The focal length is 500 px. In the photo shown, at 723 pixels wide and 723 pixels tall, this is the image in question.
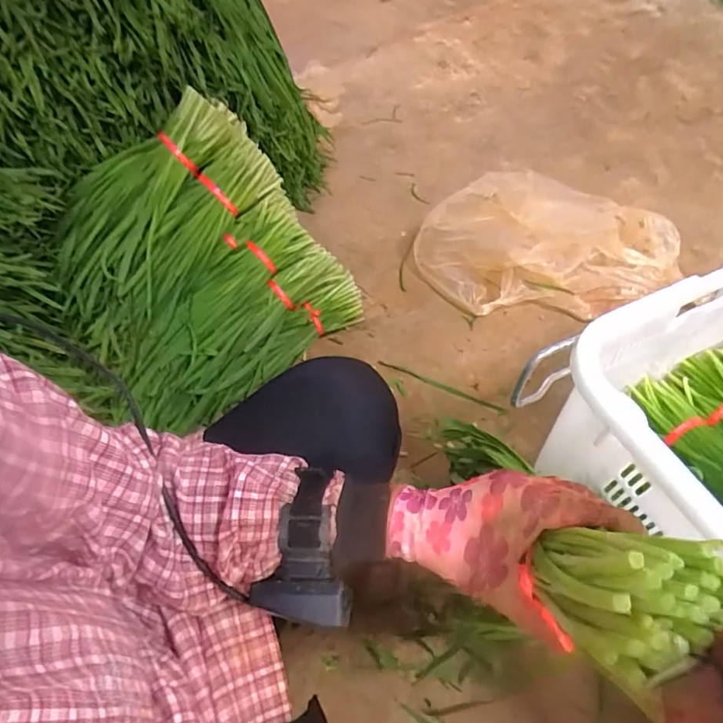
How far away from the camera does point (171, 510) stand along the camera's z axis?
0.35m

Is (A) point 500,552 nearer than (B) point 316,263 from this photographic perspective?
Yes

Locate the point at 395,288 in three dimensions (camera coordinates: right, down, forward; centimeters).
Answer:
(7.2, -15.4, 107.4)

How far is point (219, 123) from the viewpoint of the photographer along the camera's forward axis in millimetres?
844

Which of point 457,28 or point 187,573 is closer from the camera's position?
point 187,573

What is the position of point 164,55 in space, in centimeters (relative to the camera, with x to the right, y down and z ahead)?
(-32.9, -50.9, 85.2)

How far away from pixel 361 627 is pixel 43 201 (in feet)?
2.61

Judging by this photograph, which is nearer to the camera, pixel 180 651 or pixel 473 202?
pixel 180 651

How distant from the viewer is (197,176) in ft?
2.83

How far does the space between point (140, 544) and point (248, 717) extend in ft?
0.48

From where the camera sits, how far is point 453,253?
1.06m

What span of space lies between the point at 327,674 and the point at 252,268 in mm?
649

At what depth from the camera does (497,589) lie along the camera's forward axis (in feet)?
1.01

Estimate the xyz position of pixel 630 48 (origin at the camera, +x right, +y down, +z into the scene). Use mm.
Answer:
(901, -1049, 1731)

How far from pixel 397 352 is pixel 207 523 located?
2.226ft

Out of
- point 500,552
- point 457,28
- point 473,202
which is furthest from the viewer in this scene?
point 457,28

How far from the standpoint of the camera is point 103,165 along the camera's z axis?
853 millimetres

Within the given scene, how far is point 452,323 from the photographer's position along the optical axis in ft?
3.35

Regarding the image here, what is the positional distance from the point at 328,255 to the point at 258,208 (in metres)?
0.16

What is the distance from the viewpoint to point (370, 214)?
123.3 centimetres

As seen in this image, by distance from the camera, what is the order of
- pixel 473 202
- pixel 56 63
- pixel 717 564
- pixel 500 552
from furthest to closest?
pixel 473 202 > pixel 56 63 > pixel 500 552 > pixel 717 564

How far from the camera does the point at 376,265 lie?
44.32 inches

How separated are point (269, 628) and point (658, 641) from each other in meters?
0.28
